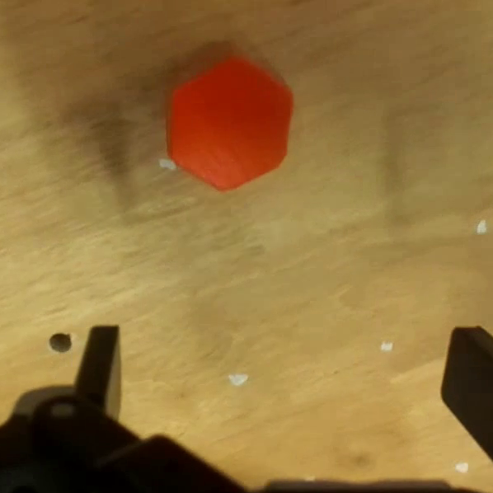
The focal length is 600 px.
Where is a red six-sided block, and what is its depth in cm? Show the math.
Location: (232, 122)
Edges: (173, 90), (286, 154)
Size in pixels = sqrt((286 - 173)^2 + (154 - 90)^2) = 130 px
Physical size: about 3.9 cm
Distance from the camera = focal length * physical size / size in pixels = 600 * 3.9 / 130 = 18.0 cm
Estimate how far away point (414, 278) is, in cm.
23.8
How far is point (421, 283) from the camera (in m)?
0.240
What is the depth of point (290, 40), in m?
0.192
